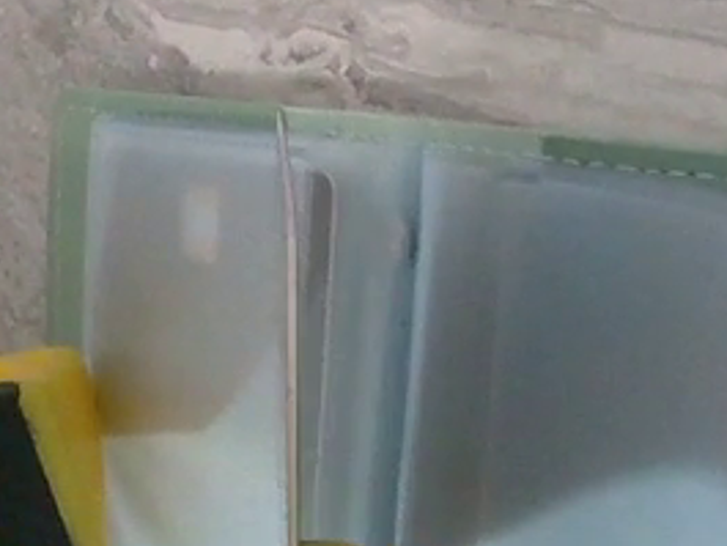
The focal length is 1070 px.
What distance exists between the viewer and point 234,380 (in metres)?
0.17

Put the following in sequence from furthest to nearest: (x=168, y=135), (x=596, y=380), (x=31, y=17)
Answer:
1. (x=31, y=17)
2. (x=168, y=135)
3. (x=596, y=380)

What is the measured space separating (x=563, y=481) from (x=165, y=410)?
0.07 m

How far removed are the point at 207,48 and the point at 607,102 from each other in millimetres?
73

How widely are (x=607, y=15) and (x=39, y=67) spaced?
120mm

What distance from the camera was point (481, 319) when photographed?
13.9 centimetres

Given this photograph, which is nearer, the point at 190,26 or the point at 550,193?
the point at 550,193

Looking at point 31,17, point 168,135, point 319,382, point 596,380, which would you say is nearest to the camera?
point 596,380

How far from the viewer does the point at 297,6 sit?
0.537 feet

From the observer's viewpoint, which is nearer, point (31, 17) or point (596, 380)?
point (596, 380)

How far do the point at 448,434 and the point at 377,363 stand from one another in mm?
14

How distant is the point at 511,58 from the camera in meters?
0.14

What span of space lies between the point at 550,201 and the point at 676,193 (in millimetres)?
15

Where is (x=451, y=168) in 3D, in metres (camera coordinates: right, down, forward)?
(0.011, -0.014, 0.142)

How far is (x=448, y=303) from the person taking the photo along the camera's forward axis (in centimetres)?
14.3

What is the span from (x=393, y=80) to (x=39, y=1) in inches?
3.58

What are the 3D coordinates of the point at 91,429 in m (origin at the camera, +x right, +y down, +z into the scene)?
(-0.044, 0.025, 0.172)

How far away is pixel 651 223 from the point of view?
125mm

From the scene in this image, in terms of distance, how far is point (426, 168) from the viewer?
0.14 metres

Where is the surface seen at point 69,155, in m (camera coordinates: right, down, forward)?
(-0.056, -0.023, 0.201)

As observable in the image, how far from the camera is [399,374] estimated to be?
0.15m

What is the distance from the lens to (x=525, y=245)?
136 mm
